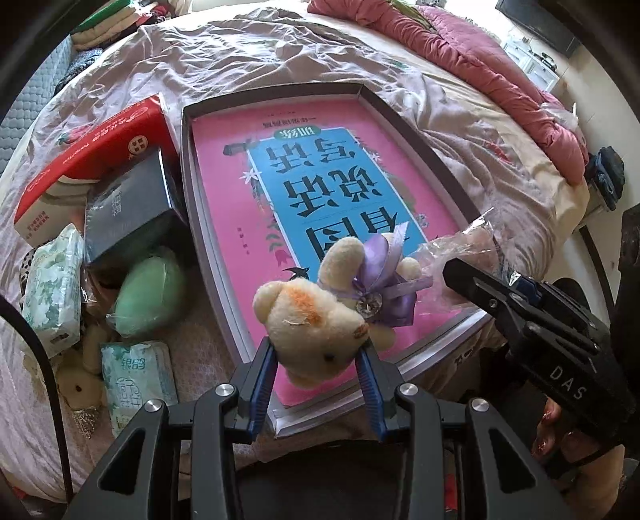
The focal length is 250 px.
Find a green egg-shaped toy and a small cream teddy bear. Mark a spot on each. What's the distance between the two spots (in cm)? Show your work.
Green egg-shaped toy: at (148, 296), depth ~ 12.0 cm
Small cream teddy bear: at (316, 320), depth ~ 10.5 cm
Difference across the image ~ 10.0 cm
Depth difference = 12.0 - 10.5 = 1.5 cm
Total distance = sqrt(difference across the image**2 + depth difference**2) = sqrt(10.0**2 + 1.5**2) = 10.1 cm
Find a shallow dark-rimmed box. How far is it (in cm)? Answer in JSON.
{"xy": [384, 108], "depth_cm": 23.5}
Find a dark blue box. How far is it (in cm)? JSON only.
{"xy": [128, 208], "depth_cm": 11.6}
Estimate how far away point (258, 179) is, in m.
0.20
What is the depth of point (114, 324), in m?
0.11
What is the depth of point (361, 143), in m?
0.23
